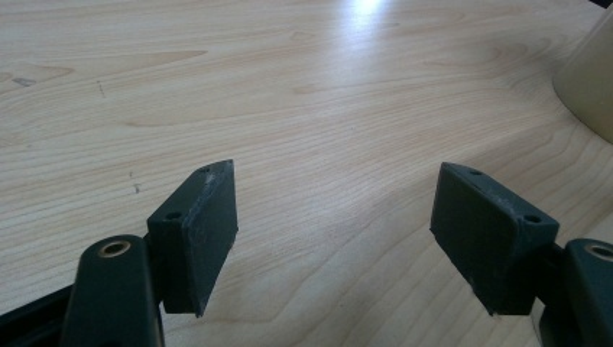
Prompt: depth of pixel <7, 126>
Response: That's 5.4 in.

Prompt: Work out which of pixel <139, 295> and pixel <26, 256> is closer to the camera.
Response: It looks like pixel <139, 295> is nearer.

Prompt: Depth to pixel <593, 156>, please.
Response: Around 8.0 in.

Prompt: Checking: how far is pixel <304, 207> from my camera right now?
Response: Looks like 5.5 in.

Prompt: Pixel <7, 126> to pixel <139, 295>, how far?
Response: My estimate is 5.5 in.

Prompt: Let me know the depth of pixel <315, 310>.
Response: The depth is 4.5 in.

